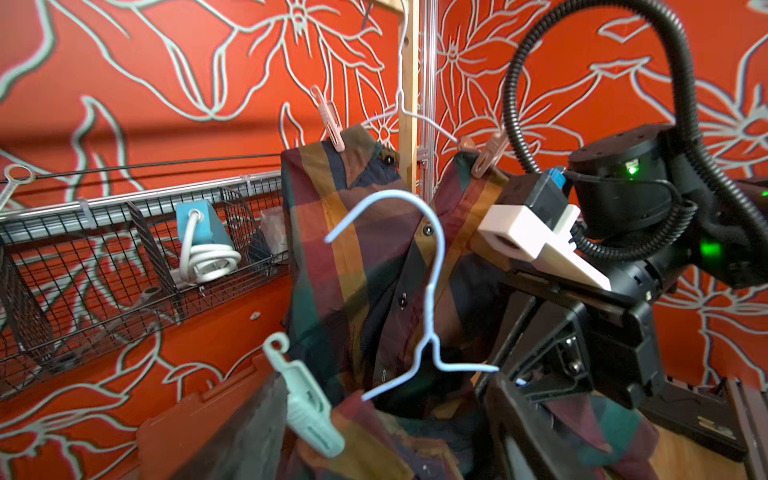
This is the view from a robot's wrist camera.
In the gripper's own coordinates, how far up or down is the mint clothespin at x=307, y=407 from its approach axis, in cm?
down: 5.5 centimeters

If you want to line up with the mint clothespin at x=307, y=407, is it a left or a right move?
left

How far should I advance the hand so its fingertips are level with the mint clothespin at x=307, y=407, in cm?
roughly 2.6 centimeters

